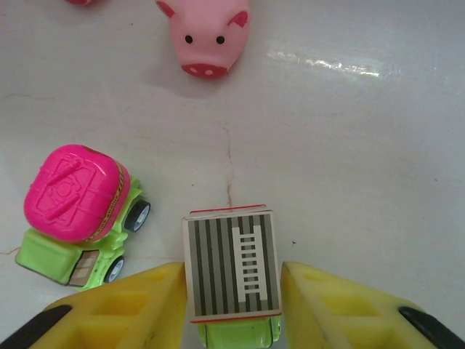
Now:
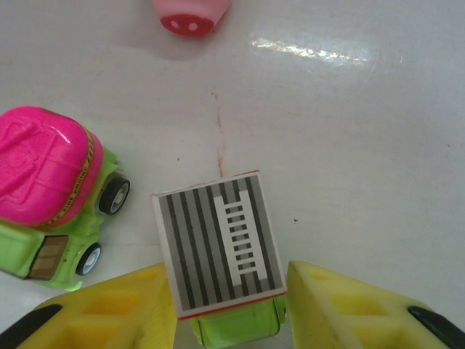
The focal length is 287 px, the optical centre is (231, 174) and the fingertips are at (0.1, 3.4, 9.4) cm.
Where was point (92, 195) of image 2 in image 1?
[120, 217]
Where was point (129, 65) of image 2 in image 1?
[153, 101]
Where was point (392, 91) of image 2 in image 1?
[385, 130]
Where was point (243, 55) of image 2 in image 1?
[253, 94]
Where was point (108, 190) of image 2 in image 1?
[133, 211]
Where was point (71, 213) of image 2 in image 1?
[103, 232]
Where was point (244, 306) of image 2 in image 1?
[245, 320]
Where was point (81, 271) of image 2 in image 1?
[108, 279]
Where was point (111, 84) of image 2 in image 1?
[137, 118]
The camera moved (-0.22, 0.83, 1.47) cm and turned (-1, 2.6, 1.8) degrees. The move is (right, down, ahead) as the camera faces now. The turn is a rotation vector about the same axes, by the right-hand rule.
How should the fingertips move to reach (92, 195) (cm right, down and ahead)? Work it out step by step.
Same point in image 1: (120, 217)
Lens distortion: small
Without the rotation = (120, 217) rotated by (1, -2.6, -1.8) degrees = (106, 216)
Parallax in y = 216 - 195 = 21 px
Pixels from centre = 216 - 174 = 42 px
Depth = (focal length * move down - pixels from centre * move ahead) / parallax = (287 * 0.83 - 42 * 1.47) / 21 = (238.21 - 61.74) / 21 = 176.47 / 21 = 8.4 cm
Right of the camera = (x - centre x) * depth / focal length = (92 - 231) * 8.4 / 287 = -4.1 cm
Down from the camera = (y - centre y) * depth / focal length = (195 - 174) * 8.4 / 287 = 0.6 cm
Offset = (right, down, depth) - fingertips = (-4.1, 0.6, 8.4) - (0.1, 3.4, 9.4) = (-4.2, -2.8, -1.0) cm
Between the fingers? no
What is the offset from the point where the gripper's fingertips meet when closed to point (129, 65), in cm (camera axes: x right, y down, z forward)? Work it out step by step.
Same point in image 1: (153, 101)
Lens distortion: small
Without the rotation = (153, 101) rotated by (1, -2.6, -1.8) degrees = (136, 97)
Parallax in y = 97 - 65 = 32 px
Pixels from centre = 97 - 174 = -77 px
Depth = (focal length * move down - pixels from centre * move ahead) / parallax = (287 * 0.83 - (-77) * 1.47) / 32 = (238.21 - (-113.19)) / 32 = 351.4 / 32 = 11.0 cm
Right of the camera = (x - centre x) * depth / focal length = (129 - 231) * 11.0 / 287 = -3.9 cm
Down from the camera = (y - centre y) * depth / focal length = (65 - 174) * 11.0 / 287 = -4.2 cm
Offset = (right, down, depth) - fingertips = (-3.9, -4.2, 11.0) - (0.1, 3.4, 9.4) = (-4.0, -7.6, 1.6) cm
Between the fingers? no
